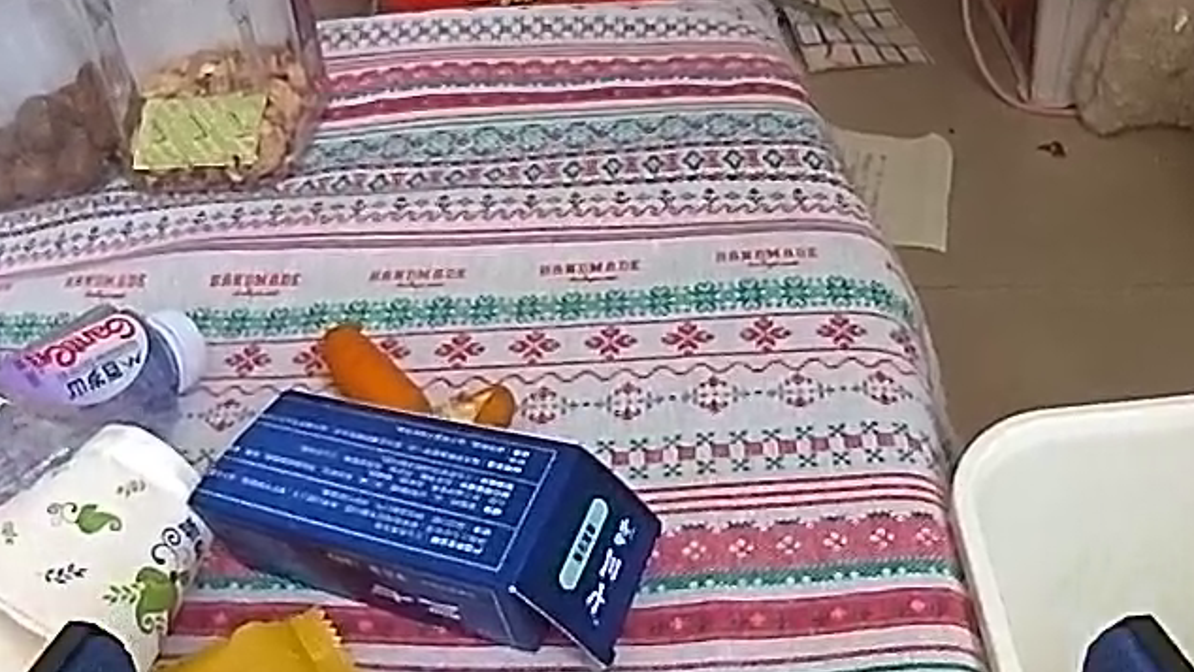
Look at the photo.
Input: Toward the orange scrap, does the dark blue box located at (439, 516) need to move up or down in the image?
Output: Up.
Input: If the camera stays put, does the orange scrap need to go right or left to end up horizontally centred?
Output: Right.
